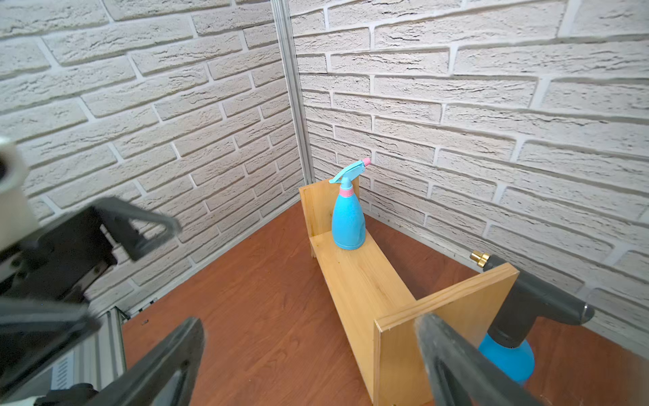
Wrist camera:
sideways alignment to the light-blue spray bottle: right 7.7 centimetres
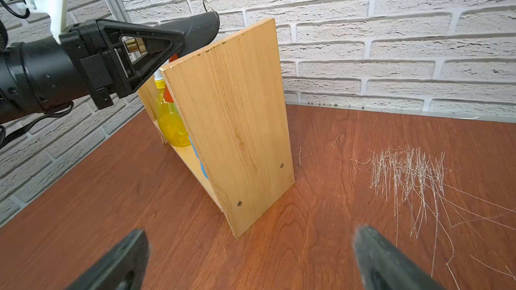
sideways alignment to the translucent yellow spray bottle: left 17.7 centimetres
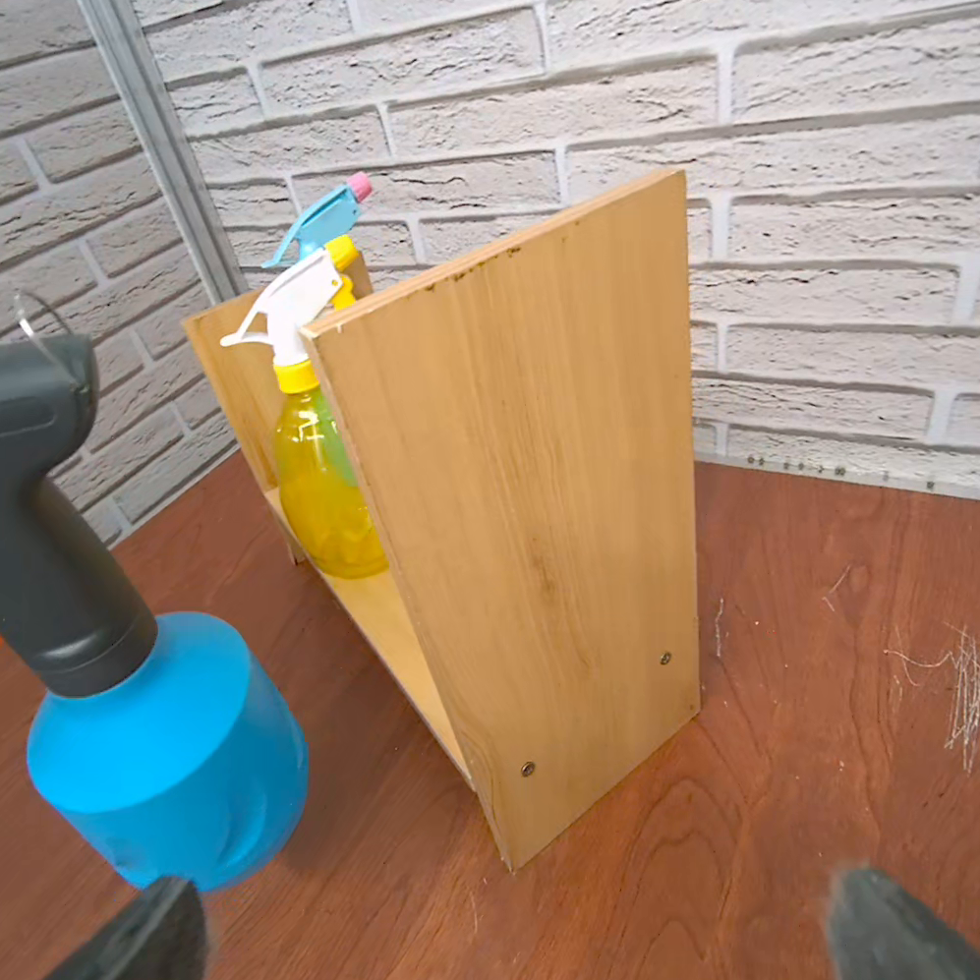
sideways alignment to the translucent yellow spray bottle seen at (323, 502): left 13.5 centimetres
